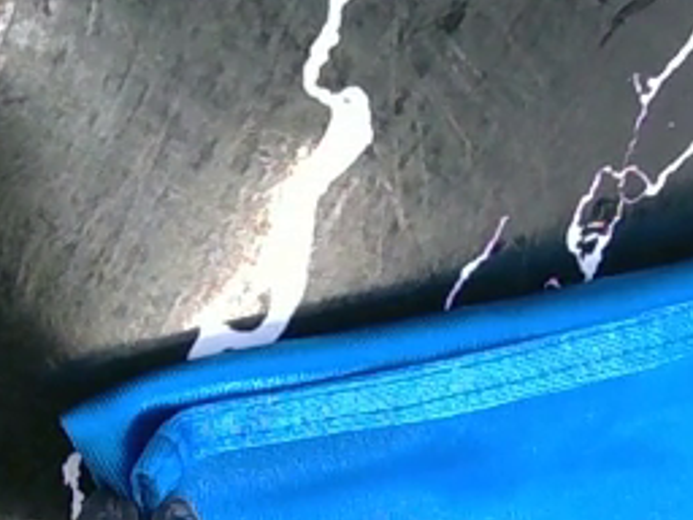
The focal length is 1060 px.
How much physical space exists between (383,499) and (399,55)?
0.220ft

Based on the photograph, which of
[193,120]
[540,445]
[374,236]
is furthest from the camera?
[540,445]

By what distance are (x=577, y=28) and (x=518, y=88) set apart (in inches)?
0.42

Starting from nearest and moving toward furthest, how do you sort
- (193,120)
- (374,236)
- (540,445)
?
(193,120)
(374,236)
(540,445)

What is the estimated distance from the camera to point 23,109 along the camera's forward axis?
0.116 m

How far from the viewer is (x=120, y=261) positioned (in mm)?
130

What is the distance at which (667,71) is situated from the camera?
15.9cm

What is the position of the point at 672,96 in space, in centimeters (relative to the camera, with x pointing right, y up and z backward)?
(4.5, 2.2, -16.2)

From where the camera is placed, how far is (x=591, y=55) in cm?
15.2

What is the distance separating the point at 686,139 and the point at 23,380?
102 millimetres

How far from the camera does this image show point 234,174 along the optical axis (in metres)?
0.132

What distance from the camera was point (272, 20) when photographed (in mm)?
126

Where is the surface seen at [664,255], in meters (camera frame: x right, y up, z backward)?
(0.049, 0.000, -0.176)

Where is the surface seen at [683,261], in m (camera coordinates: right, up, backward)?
(0.051, -0.001, -0.176)

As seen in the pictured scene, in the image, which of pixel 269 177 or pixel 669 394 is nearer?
pixel 269 177

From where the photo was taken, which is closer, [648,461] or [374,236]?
[374,236]

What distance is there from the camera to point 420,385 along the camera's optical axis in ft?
0.498

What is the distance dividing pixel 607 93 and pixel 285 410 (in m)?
0.062

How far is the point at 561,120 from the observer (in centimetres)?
15.4

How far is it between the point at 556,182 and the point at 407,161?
2.6cm

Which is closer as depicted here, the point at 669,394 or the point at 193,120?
the point at 193,120

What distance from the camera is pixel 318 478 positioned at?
0.509 feet

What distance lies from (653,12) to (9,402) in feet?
0.328
